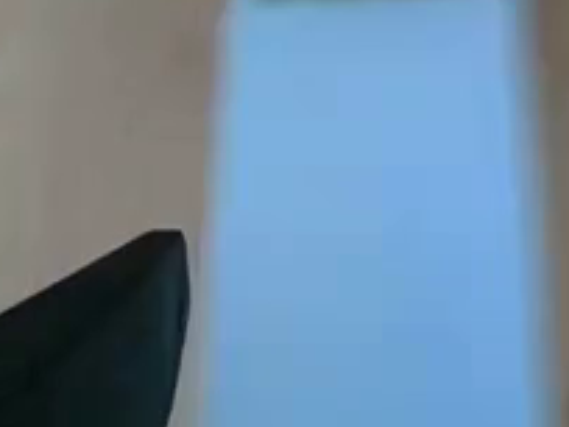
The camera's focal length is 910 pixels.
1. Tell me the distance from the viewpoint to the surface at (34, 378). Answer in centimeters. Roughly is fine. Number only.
7
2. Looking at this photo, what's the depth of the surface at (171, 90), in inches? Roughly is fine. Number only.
8
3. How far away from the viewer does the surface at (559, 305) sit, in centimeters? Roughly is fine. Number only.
18
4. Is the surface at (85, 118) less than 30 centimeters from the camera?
Yes.
